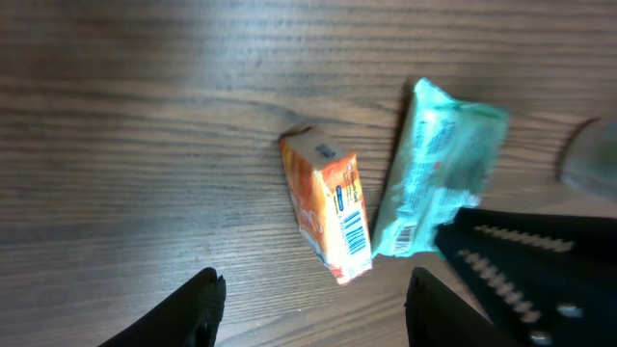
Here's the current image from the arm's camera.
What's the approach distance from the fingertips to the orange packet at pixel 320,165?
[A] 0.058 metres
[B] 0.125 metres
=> A
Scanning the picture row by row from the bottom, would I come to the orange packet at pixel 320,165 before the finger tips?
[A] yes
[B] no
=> B
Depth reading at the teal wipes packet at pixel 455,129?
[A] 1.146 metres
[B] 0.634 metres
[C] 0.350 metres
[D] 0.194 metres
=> D
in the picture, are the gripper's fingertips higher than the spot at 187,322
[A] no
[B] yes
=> B
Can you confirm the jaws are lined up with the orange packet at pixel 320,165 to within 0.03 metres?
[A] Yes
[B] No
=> A
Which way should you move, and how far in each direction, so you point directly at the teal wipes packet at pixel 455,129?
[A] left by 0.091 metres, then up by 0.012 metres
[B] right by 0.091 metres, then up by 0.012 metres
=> B
